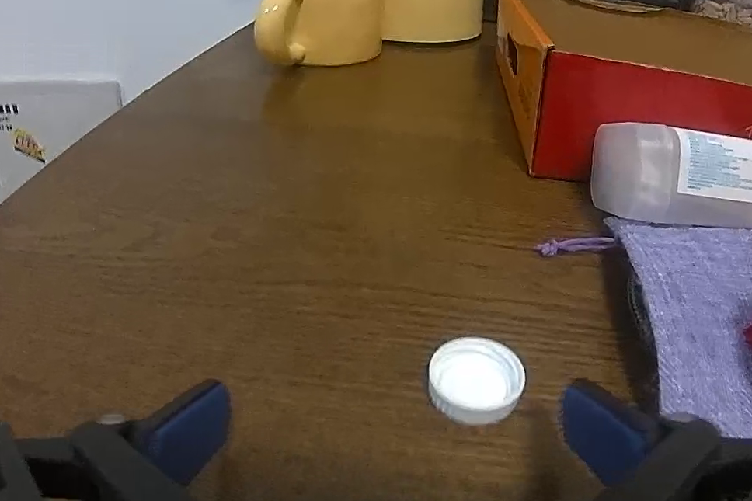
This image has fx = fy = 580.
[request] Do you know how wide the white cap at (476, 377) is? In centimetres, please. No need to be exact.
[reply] 3
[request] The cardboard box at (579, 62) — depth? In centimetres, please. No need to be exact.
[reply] 26
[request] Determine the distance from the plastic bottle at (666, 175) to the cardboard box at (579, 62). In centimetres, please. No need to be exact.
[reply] 7
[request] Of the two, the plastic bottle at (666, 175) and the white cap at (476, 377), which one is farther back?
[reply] plastic bottle
